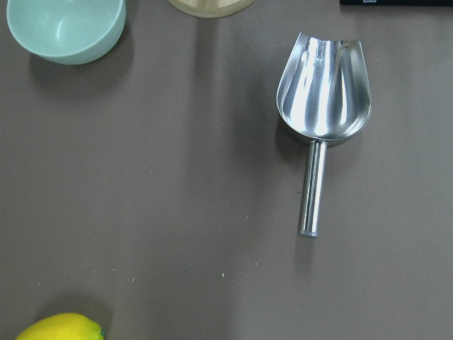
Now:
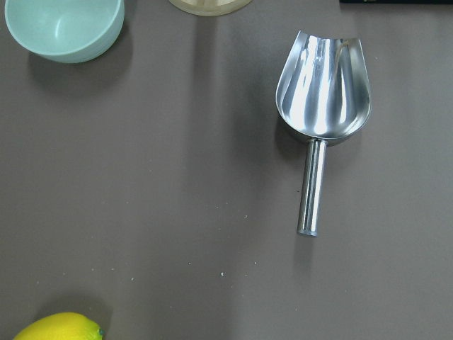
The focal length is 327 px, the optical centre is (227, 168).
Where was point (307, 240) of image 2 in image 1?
[308, 241]
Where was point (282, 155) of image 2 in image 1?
[283, 156]
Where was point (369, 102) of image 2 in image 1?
[369, 103]
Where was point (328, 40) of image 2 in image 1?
[328, 42]
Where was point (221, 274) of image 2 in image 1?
[222, 275]
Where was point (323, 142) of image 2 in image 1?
[323, 143]
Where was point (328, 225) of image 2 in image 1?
[329, 226]
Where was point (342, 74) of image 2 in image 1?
[342, 75]
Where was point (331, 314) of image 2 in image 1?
[332, 314]
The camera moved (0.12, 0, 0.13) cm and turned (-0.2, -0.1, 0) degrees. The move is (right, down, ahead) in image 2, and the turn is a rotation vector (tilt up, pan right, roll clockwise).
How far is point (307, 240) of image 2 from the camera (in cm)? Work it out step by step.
Same point in image 1: (308, 241)
Lens distortion: small
Corrected for the turn = (308, 241) rotated by (0.2, 0.1, 0) degrees = (309, 240)
Disparity in x = 309 - 307 = 2 px, too small to triangulate
Depth ≈ 35.1 cm
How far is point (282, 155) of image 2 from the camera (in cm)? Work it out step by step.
Same point in image 1: (283, 156)
Lens distortion: small
Corrected for the turn = (283, 156) rotated by (0.2, 0.1, 0) degrees = (284, 155)
Disparity in x = 284 - 282 = 2 px, too small to triangulate
Depth ≈ 37.0 cm
